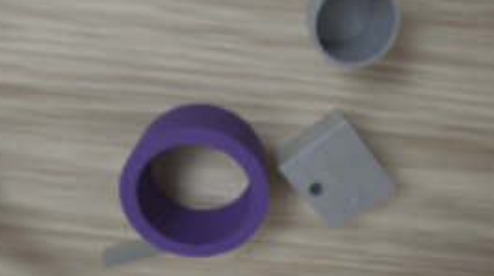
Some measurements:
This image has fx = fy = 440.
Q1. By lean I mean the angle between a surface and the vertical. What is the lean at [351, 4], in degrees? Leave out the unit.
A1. 90

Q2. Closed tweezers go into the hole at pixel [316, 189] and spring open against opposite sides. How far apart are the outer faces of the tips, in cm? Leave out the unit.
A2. 1.1

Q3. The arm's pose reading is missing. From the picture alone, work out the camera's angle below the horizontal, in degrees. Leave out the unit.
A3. 68

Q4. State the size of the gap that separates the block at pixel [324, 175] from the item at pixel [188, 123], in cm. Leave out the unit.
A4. 0.8

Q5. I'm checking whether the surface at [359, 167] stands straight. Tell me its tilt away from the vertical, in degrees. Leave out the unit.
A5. 90

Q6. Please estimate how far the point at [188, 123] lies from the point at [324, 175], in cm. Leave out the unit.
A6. 9.8

